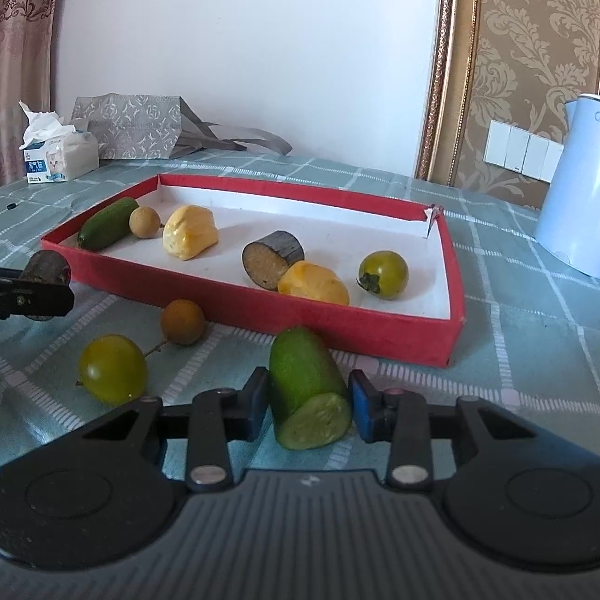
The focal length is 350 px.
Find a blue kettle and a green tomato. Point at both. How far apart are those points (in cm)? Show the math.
Blue kettle: at (592, 211), depth ≈ 31.9 cm
Green tomato: at (384, 272), depth ≈ 22.5 cm
Difference across the image ≈ 32.3 cm
Depth difference = 31.9 - 22.5 = 9.4 cm
Straight-line distance = sqrt(difference across the image^2 + depth difference^2) = sqrt(32.3^2 + 9.4^2) = 33.6 cm
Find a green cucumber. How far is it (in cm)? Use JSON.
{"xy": [107, 225], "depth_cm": 26.8}
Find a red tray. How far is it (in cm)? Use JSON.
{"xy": [338, 225], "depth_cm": 34.0}
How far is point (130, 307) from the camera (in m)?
0.215
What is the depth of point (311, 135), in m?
0.760
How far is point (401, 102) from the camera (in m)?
0.665
